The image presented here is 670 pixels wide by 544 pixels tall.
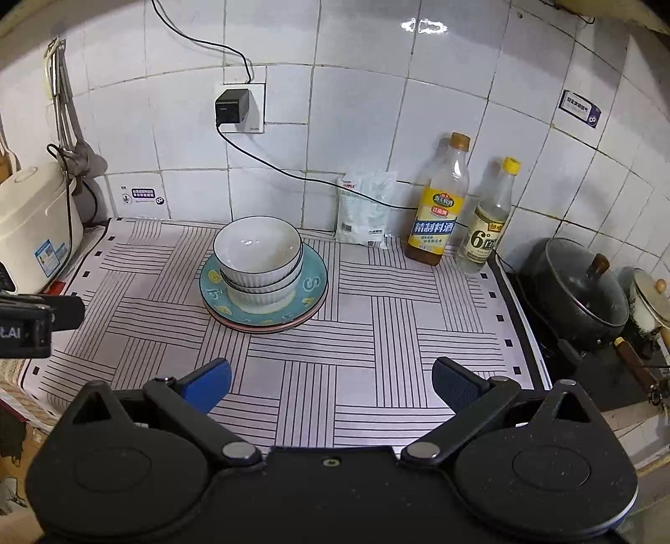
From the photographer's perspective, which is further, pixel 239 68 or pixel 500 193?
pixel 500 193

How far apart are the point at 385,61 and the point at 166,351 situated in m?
0.52

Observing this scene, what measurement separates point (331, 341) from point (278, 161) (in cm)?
30.9

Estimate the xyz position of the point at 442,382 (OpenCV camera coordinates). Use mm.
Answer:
(46, 39, 113)

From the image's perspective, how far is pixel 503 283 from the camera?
54.0 centimetres

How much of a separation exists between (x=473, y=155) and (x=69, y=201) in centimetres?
74.3

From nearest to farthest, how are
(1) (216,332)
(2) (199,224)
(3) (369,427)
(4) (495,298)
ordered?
(3) (369,427), (1) (216,332), (4) (495,298), (2) (199,224)

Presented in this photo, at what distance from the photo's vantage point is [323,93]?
39.9cm

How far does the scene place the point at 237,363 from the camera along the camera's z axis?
1.277 feet

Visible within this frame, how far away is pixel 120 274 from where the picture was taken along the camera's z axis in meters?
0.47

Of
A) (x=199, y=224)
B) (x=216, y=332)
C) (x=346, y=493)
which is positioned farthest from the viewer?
(x=199, y=224)

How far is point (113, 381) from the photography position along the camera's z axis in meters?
0.35

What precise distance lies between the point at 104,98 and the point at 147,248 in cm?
30.8

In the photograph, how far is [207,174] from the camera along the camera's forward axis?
0.50 metres

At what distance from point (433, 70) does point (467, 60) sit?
0.197ft

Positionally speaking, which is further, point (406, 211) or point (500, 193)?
point (406, 211)

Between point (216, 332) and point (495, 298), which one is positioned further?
point (495, 298)

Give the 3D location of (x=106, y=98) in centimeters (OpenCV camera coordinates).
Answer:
(-39.2, -33.1, 36.3)

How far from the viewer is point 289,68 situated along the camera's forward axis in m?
0.37

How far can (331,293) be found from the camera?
1.574 ft

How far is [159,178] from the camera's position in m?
0.50

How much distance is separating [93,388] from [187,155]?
1.691 feet

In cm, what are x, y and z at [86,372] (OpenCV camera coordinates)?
(-36.3, 13.1, 34.3)
